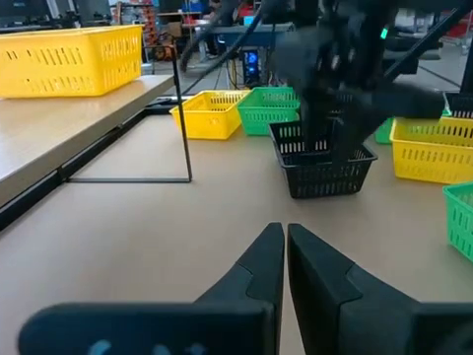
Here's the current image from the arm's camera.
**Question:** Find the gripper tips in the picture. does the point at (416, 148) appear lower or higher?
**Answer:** The point at (416, 148) is higher in the picture.

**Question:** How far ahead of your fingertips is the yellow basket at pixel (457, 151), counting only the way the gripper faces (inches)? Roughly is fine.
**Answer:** About 11 inches along the axis.

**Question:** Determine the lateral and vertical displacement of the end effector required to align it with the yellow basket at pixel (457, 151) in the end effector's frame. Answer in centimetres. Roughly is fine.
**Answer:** It's 23 centimetres to the right and 4 centimetres down in the gripper's frame.

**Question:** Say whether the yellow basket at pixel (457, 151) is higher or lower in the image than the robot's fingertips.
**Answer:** The yellow basket at pixel (457, 151) is higher in the image.

